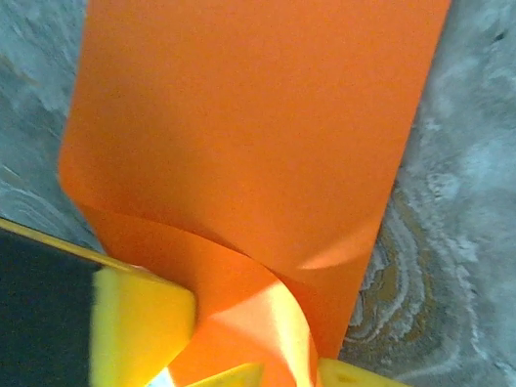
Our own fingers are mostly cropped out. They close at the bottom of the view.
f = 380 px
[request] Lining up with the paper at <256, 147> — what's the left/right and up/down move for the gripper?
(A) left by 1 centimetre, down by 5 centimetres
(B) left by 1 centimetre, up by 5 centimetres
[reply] (B)
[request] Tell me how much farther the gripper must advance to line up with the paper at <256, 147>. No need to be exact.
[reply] 3 centimetres
